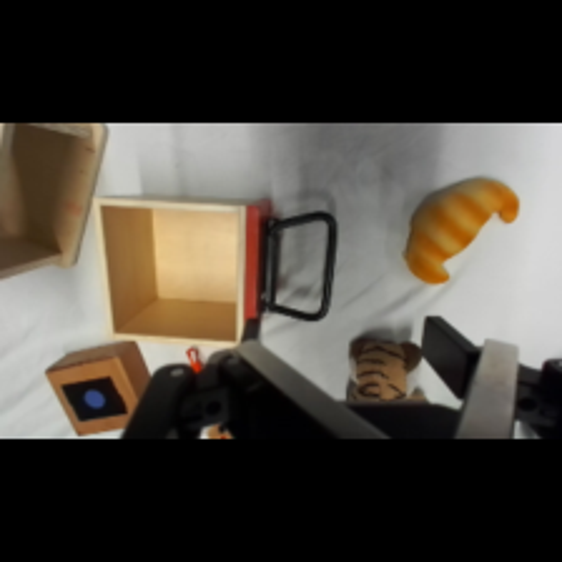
### Quick one: depth of the point at 382,355? Roughly is fine.
Roughly 11 inches

### Does this frame include the tan wooden casing? Reply YES or NO.
YES

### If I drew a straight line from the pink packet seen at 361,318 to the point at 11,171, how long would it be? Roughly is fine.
Not in view

### Report the depth value at the drawer seen at 171,269. Roughly is fine.
Roughly 13 inches

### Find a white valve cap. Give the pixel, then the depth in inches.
Can't see any white valve cap

### What's the z-distance of the point at 349,274 from the camera? Roughly is fine.
Roughly 12 inches

### how far away is the striped pastry from the camera in this shot
Roughly is fine.
Roughly 10 inches

